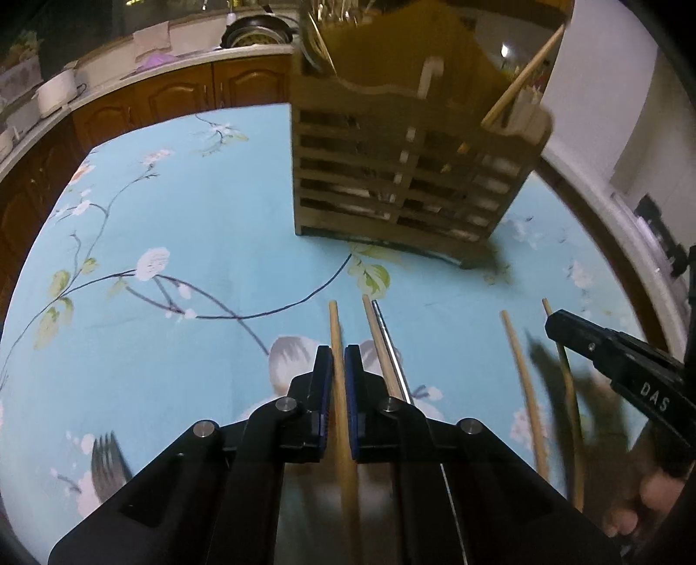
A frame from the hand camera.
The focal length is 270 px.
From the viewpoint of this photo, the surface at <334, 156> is 0.14 m away.
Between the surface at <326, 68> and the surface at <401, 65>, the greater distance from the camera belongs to the surface at <401, 65>.
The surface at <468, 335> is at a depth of 0.16 m.
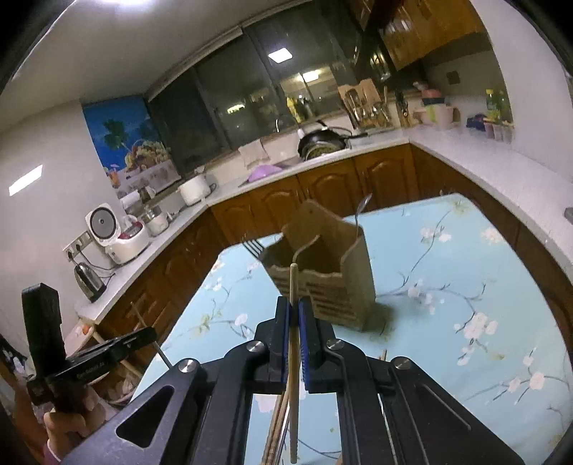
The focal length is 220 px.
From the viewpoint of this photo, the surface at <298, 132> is 1.51 m away.
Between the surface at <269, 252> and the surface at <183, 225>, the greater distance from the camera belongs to the surface at <183, 225>.
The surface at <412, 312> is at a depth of 0.29 m.
